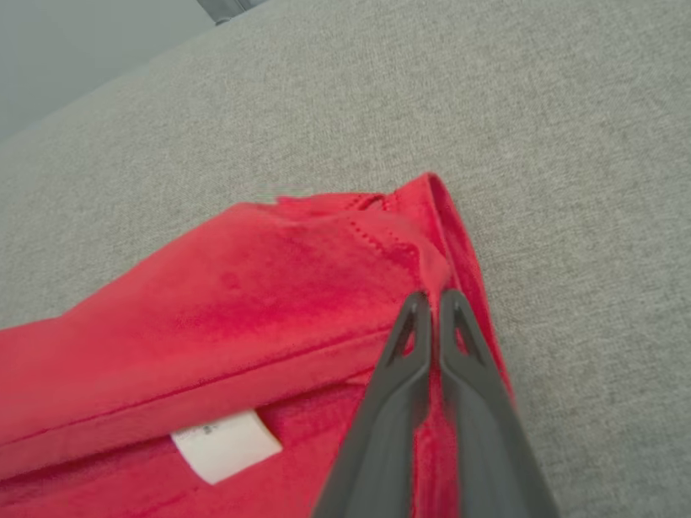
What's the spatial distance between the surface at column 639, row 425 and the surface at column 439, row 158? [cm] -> 11.0 centimeters
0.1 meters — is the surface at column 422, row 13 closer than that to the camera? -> no
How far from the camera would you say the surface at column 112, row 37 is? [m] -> 0.613 meters
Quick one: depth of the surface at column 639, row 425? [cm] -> 9.6 centimeters
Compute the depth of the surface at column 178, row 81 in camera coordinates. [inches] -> 10.8 inches
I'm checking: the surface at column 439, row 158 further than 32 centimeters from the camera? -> no
